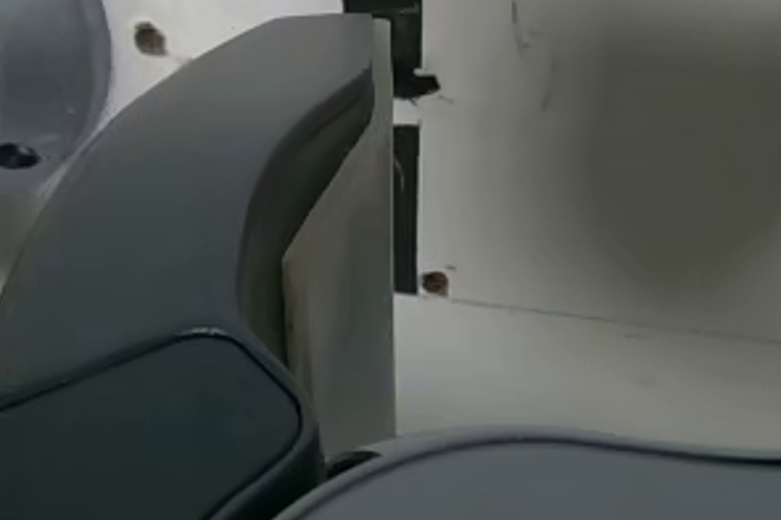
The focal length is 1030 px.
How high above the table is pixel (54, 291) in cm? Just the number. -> 18.2
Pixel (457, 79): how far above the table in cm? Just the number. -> 0.0
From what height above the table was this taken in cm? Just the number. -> 24.1
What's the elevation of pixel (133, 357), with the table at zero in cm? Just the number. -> 18.8
